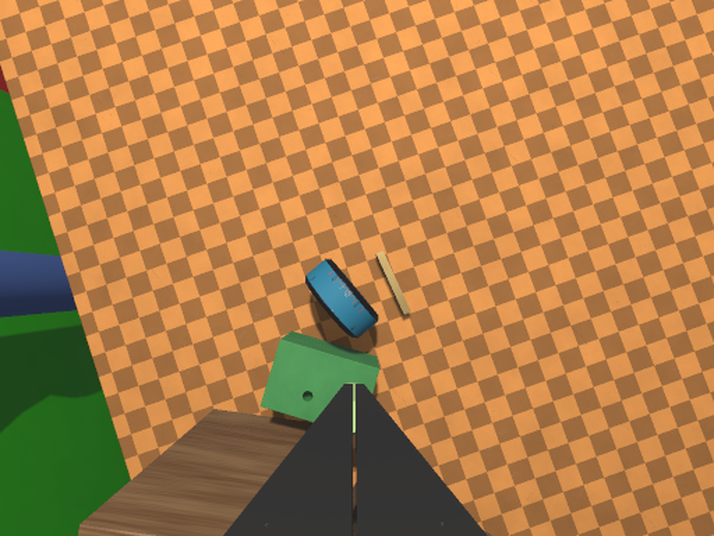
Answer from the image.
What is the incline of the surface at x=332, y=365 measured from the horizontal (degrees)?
roughly 1 deg

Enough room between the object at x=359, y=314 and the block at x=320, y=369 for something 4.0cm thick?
no

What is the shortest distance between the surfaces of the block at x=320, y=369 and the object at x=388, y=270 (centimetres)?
roughly 5.7cm

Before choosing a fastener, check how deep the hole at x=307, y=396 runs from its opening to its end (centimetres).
roughly 1.4cm

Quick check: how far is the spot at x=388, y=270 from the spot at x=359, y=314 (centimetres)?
roughly 8.6cm

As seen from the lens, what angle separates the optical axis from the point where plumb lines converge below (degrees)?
roughly 2 deg

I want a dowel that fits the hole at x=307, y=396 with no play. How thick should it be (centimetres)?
roughly 1.0cm

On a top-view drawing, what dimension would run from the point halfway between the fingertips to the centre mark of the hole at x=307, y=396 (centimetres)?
roughly 8.6cm

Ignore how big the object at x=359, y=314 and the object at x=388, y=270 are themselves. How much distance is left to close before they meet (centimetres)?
roughly 2.9cm

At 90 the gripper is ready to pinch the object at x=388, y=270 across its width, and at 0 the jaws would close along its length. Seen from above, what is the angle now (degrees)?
roughly 66 deg

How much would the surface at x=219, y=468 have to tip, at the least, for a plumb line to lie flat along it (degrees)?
roughly 0 deg

